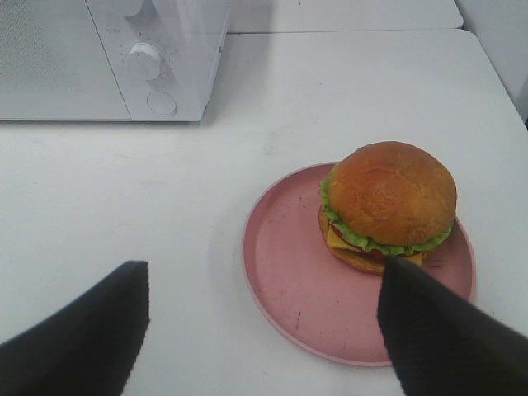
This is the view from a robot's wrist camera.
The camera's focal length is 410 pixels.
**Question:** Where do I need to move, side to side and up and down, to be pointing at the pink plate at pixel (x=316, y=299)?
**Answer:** 5.1 centimeters to the right, then 15.9 centimeters down

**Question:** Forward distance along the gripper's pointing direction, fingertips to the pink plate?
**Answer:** 20.7 centimeters

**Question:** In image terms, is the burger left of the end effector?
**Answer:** No

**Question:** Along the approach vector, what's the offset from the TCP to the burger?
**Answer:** 20.0 centimeters

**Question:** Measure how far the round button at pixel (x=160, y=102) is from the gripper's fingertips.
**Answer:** 43.1 centimeters

